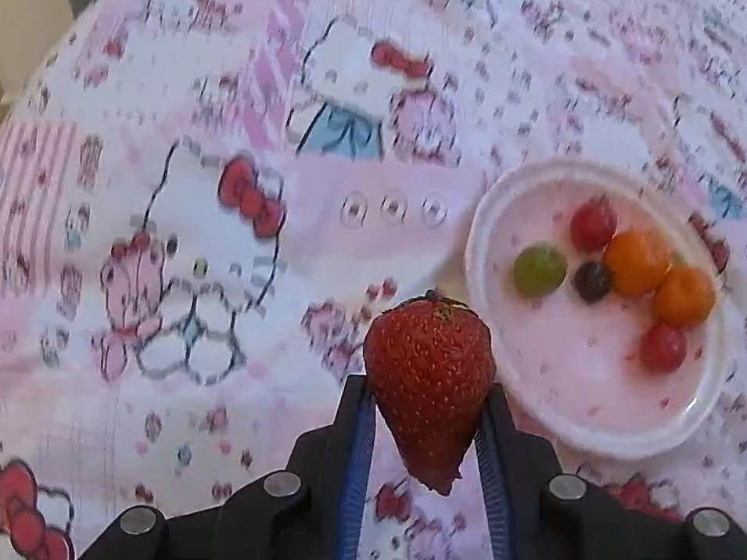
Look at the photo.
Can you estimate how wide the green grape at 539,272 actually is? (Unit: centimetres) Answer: Approximately 3.5 cm.
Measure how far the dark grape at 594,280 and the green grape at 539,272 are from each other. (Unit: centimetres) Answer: Approximately 4.5 cm.
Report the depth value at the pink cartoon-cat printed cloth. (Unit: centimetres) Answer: Approximately 23.2 cm.
